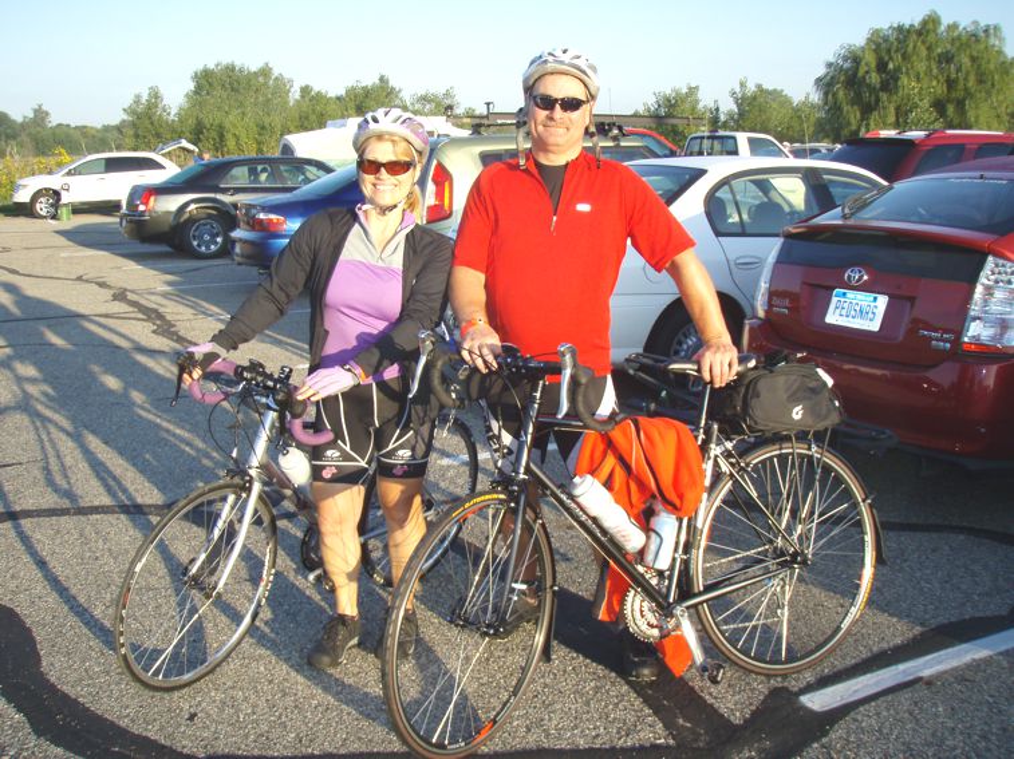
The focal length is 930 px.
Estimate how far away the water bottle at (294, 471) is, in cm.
315.6
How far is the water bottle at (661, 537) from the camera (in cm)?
296.5
